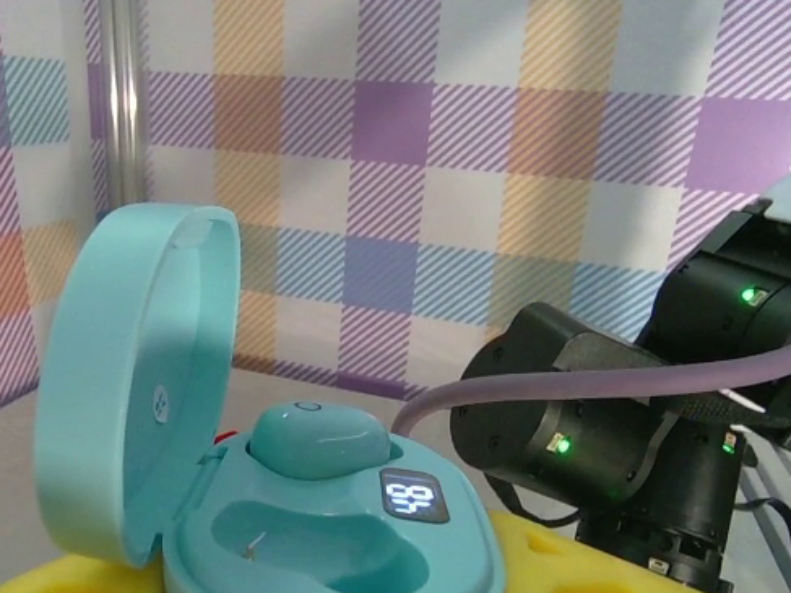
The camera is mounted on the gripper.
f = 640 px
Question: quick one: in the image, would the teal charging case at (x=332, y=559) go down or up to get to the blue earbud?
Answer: Up

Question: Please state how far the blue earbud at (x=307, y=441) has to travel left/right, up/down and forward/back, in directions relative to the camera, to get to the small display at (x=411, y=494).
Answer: 1.4 centimeters to the right, then 0.6 centimeters down, then 0.4 centimeters back

